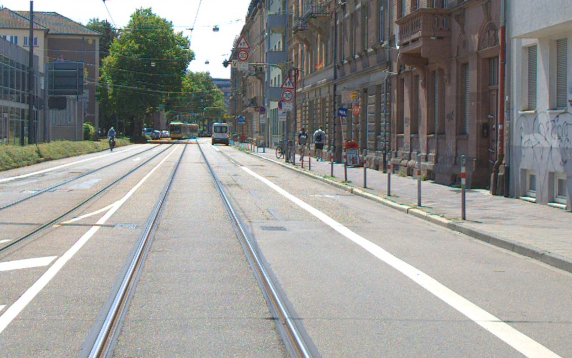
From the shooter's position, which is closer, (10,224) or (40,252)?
(40,252)

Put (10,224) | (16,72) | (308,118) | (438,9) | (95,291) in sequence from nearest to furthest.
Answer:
(95,291) → (10,224) → (438,9) → (308,118) → (16,72)

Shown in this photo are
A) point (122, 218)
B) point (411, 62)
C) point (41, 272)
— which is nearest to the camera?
point (41, 272)

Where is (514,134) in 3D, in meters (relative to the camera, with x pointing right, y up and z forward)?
(5.36, 1.00, 21.20)

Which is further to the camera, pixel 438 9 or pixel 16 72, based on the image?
pixel 16 72

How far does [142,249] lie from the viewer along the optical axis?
11.7 metres

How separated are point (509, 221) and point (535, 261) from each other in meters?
4.32

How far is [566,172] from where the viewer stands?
60.6ft

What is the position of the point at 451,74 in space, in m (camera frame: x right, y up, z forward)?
(4.83, 2.92, 26.22)

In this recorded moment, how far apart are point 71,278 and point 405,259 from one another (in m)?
4.35

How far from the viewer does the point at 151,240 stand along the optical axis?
13.0 meters

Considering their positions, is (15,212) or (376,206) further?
(376,206)

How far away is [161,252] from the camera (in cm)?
1149

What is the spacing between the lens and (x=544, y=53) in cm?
1941

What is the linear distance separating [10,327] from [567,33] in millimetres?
14264

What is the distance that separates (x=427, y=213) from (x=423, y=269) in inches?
279

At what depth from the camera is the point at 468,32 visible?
2459 centimetres

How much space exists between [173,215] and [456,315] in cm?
937

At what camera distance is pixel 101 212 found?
16.6 meters

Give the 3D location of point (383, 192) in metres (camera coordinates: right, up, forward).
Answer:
(2.50, -0.33, 23.21)

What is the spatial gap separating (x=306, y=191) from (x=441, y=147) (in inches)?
207

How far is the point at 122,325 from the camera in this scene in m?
7.26

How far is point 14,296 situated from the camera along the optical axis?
8094 millimetres
